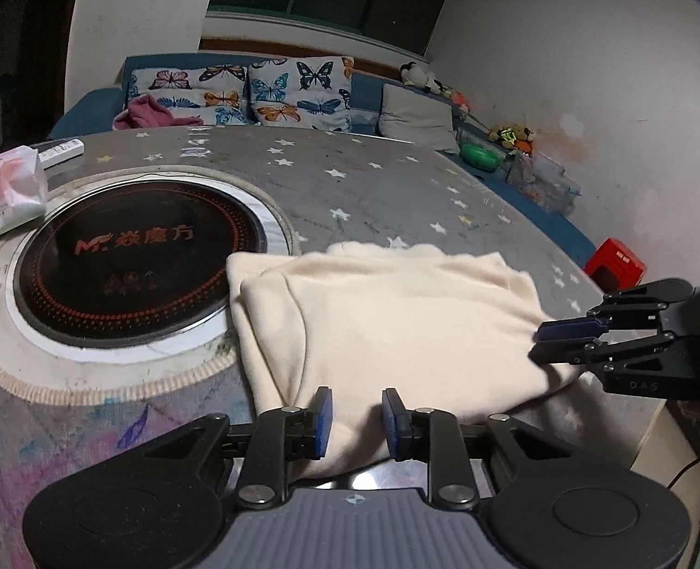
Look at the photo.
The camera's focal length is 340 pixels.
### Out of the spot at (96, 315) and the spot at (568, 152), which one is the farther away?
the spot at (568, 152)

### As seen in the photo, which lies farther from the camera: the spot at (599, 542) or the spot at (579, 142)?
the spot at (579, 142)

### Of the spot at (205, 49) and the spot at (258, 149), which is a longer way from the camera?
the spot at (205, 49)

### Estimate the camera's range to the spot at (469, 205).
~51.3 cm

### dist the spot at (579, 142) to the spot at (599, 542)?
~244.2 cm

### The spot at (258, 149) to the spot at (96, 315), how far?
~34.8 cm

